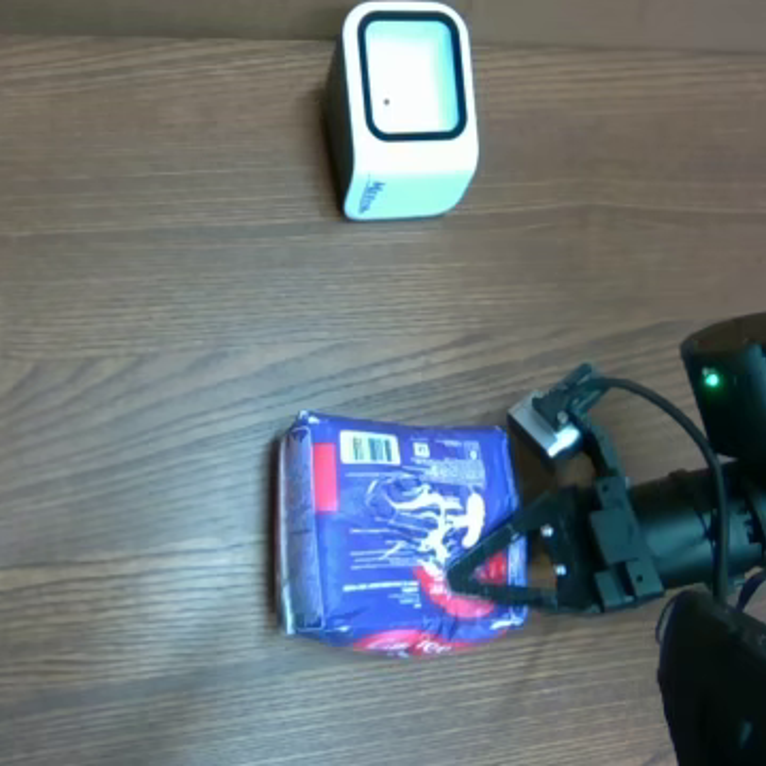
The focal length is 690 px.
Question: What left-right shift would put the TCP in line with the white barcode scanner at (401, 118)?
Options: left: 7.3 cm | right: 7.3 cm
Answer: right: 7.3 cm

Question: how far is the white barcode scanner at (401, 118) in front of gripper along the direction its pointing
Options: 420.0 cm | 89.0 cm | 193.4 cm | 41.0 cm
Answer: 41.0 cm

